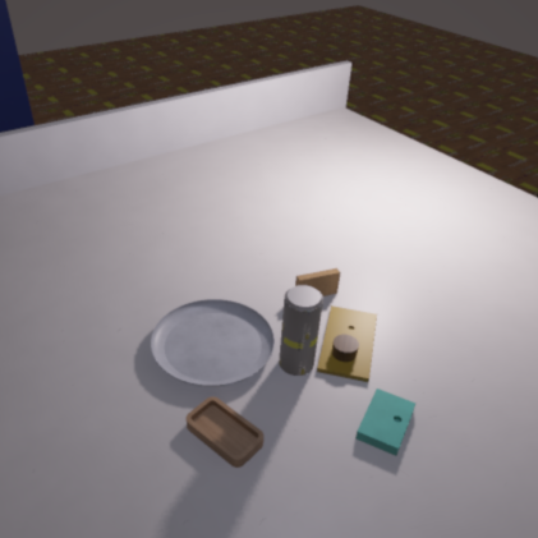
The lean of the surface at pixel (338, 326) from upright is 90°.
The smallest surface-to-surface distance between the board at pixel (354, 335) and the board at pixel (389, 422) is 2.4 centimeters.
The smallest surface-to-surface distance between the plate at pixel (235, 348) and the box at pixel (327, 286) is 8.2 centimeters.
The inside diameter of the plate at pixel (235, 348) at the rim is 18.6 centimeters.
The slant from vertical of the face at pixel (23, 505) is 90°.
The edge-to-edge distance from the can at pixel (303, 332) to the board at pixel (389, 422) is 9.6 centimeters.
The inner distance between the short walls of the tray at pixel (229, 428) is 8.7 centimeters.
